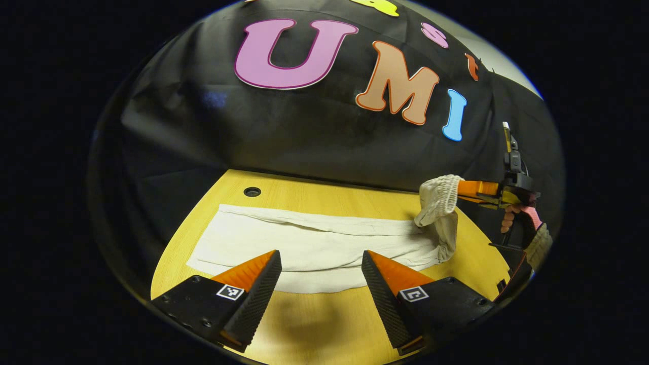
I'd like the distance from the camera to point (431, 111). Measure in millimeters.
445

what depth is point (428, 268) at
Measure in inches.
11.6

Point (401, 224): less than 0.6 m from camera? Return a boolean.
True

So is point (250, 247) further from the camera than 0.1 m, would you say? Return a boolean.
True

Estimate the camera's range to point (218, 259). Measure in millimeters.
232

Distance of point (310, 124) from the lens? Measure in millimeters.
436

